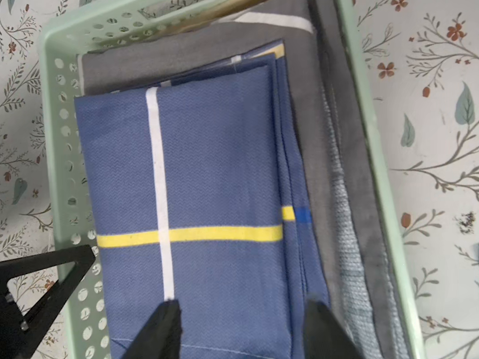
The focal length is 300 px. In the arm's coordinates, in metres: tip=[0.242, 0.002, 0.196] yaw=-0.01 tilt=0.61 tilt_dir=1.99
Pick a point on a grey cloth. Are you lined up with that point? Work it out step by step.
Grey cloth: pixel (358, 183)
Spot straight below the gripper: (296, 240)
Gap right in the image ≈ 0.042 m
Gap up in the image ≈ 0.037 m
Image right, in the arm's axes = (cos(yaw), sin(yaw)) = (cos(-0.01), sin(-0.01)) = (1.000, -0.010)
Image up, in the arm's axes = (-sin(yaw), cos(yaw)) = (0.010, 1.000)
Move = gap right · image right + gap up · image up = 0.042 · (1.000, -0.010) + 0.037 · (0.010, 1.000) = (0.042, 0.037) m
Goal = tip + move = (0.242, 0.002) + (0.042, 0.037) = (0.284, 0.039) m
Distance to move = √(0.042² + 0.037²) = 0.056 m
Lined up (within 0.02 m)? 0.056 ≥ 0.02, so no
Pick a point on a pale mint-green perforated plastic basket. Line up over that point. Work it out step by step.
Pale mint-green perforated plastic basket: pixel (115, 22)
Spot straight below the gripper: (296, 240)
Gap right in the image ≈ -0.155 m
Gap up in the image ≈ 0.164 m
Image right, in the arm's axes = (cos(yaw), sin(yaw)) = (cos(-0.01), sin(-0.01)) = (1.000, -0.010)
Image up, in the arm's axes = (-sin(yaw), cos(yaw)) = (0.010, 1.000)
Move = gap right · image right + gap up · image up = -0.155 · (1.000, -0.010) + 0.164 · (0.010, 1.000) = (-0.153, 0.166) m
Goal = tip + move = (0.242, 0.002) + (-0.153, 0.166) = (0.089, 0.168) m
Distance to move = √((-0.153)² + 0.166²) = 0.226 m
Lined up already (within 0.02 m)? 0.226 ≥ 0.02, so no
